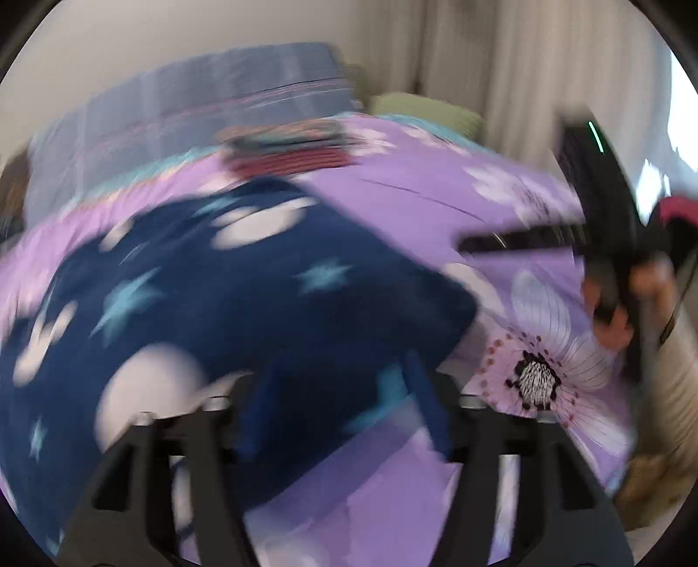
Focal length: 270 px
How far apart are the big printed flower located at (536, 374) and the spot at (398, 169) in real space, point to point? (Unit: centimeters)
37
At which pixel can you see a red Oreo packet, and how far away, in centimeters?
red Oreo packet not found
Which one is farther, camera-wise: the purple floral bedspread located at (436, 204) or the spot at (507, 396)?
purple floral bedspread located at (436, 204)
